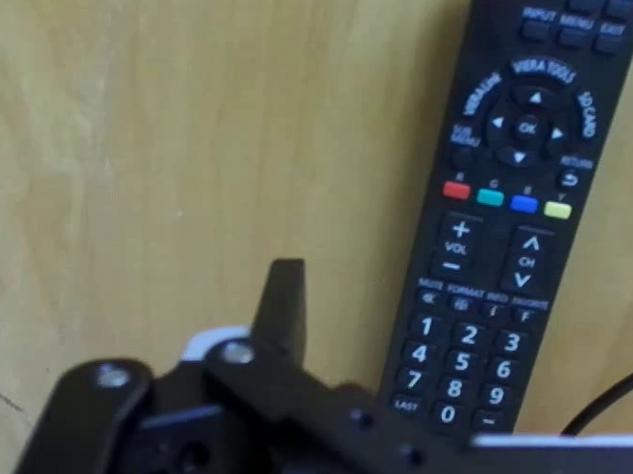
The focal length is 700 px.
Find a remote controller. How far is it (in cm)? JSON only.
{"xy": [506, 189], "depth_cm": 21.4}
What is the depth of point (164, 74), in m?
0.23
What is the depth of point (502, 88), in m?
0.20
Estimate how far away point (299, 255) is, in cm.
24.9
